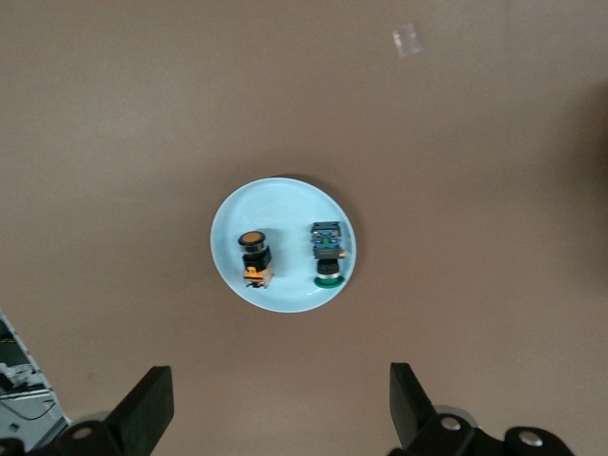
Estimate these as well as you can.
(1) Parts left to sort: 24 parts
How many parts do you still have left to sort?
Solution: I have 24 parts left to sort.
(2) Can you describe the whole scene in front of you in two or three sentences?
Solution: A round light blue plate sits on a plain brownish surface, holding two small switch-like parts, one with orange and black on it and one with blue and green. Two dark gripper fingers reach in from the bottom of the view. Part of some metallic equipment with a wire shows at the lower left, and a small clear strip lies near the top right.
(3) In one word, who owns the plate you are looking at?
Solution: Unknown; I can't tell from a photo.
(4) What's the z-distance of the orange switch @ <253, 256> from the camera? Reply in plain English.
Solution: 45.5 cm or so.
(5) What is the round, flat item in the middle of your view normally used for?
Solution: Serving or holding food
